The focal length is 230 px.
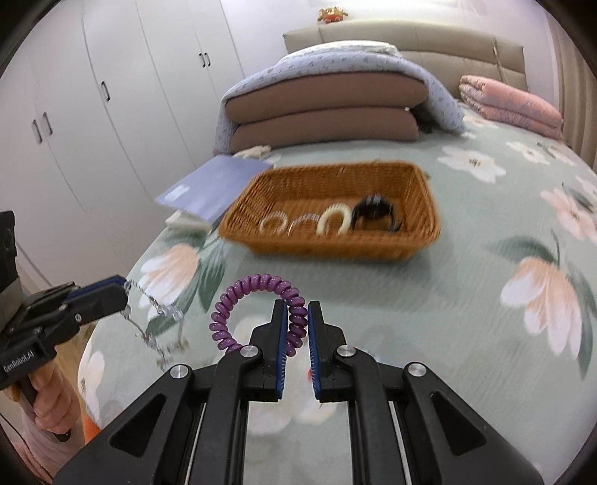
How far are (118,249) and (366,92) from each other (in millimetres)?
1234

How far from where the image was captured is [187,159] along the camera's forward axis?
1.251 metres

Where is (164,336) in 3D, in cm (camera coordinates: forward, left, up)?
(26.9, 18.9, -12.5)

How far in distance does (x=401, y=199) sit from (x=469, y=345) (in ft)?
0.829

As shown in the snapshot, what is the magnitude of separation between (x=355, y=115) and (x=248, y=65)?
1.708 m

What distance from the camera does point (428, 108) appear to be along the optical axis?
526 mm

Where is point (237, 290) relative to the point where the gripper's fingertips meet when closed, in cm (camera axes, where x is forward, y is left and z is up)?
(0.0, 3.6, 1.2)

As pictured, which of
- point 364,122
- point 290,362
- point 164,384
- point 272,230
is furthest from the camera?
point 364,122

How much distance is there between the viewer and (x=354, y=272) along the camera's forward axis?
0.280 m

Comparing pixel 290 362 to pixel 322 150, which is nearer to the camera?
pixel 290 362

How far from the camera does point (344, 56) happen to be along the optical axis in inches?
18.23

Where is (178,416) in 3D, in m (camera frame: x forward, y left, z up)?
(0.047, 0.035, -0.049)

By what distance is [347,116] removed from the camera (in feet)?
1.874

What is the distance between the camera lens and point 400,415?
58 millimetres

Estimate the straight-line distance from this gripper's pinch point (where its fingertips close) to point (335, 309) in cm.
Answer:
13.2

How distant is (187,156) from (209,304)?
129.8cm

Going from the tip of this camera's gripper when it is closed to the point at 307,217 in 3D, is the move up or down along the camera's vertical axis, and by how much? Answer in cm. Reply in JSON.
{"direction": "up", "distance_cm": 8.4}

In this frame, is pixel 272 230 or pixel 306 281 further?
pixel 272 230

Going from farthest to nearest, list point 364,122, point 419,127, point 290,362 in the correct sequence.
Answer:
point 419,127 → point 364,122 → point 290,362

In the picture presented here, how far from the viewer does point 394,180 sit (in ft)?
1.127

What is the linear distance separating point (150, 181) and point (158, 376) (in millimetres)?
1152

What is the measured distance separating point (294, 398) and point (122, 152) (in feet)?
4.126

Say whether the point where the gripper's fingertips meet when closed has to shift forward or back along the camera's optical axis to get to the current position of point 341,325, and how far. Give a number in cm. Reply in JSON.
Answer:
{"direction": "forward", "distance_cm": 10.5}

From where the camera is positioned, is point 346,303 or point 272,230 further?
point 272,230

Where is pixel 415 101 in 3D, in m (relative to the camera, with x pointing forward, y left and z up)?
(0.502, -0.345, 0.429)

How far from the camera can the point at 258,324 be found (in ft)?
0.851

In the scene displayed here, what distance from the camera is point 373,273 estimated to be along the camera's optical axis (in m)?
0.272
